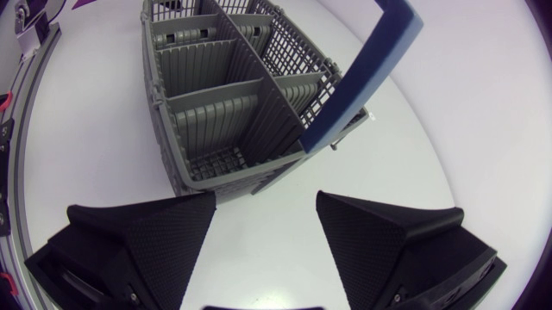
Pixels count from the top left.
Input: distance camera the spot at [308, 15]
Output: about 50.5 cm
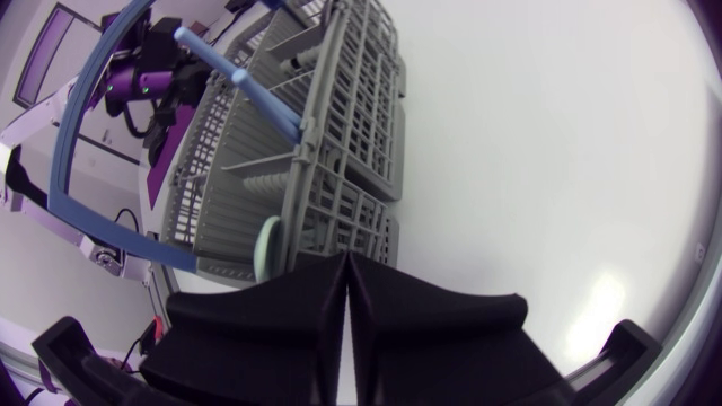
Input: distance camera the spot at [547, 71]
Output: about 15.6 cm
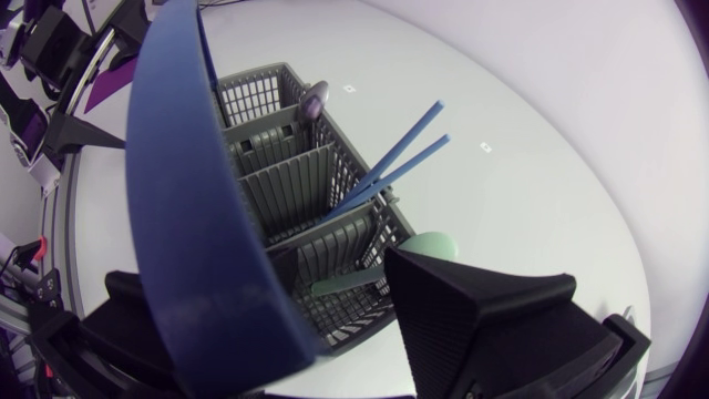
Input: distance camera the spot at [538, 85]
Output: about 41.0 cm
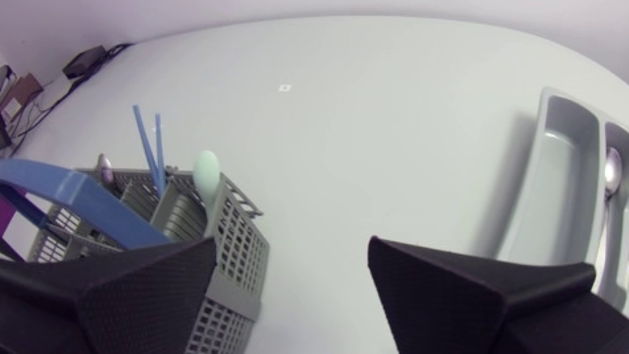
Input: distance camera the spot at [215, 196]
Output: about 19.9 cm
